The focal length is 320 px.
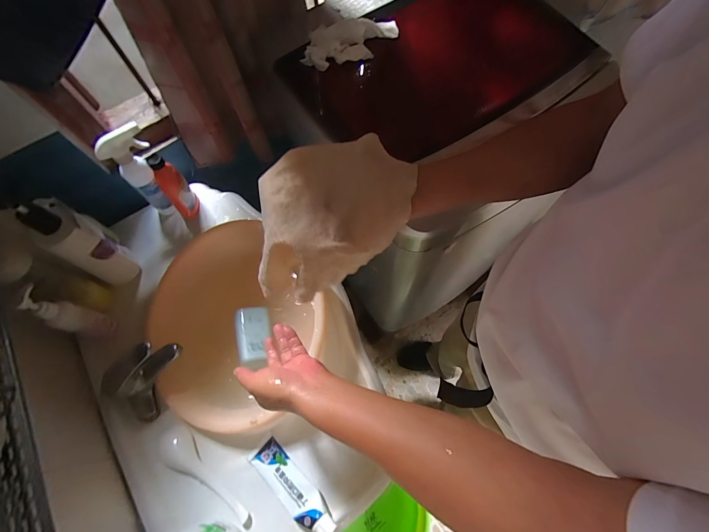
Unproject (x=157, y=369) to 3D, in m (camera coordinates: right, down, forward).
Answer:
(-0.353, 0.186, 0.576)

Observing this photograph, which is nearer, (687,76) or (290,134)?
(687,76)

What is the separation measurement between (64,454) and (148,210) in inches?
20.87

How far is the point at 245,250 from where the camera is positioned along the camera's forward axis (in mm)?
625

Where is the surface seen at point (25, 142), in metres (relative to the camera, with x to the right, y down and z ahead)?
(-0.593, -0.223, 0.578)

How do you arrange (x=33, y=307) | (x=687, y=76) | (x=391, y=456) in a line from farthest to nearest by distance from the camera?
(x=33, y=307)
(x=391, y=456)
(x=687, y=76)

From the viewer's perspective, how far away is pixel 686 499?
16.1cm

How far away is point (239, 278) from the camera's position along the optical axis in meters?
0.633

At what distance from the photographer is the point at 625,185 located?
0.235 metres

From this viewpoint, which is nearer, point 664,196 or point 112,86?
point 664,196

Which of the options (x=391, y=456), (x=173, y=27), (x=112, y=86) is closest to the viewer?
(x=391, y=456)

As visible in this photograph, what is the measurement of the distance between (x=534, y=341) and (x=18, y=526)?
493 mm

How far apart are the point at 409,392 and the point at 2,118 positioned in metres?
1.316

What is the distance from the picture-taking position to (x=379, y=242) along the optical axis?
0.385m

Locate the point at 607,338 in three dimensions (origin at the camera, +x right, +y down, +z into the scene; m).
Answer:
(0.180, 0.052, 0.229)

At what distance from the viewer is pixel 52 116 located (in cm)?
57.3

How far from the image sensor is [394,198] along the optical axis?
0.373 meters

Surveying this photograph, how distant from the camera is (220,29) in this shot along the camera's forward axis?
564mm

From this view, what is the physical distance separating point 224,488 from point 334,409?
0.352m

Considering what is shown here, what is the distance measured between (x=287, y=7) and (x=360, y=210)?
54.9 cm

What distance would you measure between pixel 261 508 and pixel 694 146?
0.667 metres

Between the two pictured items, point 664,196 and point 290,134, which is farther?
point 290,134

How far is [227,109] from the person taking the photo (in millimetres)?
711
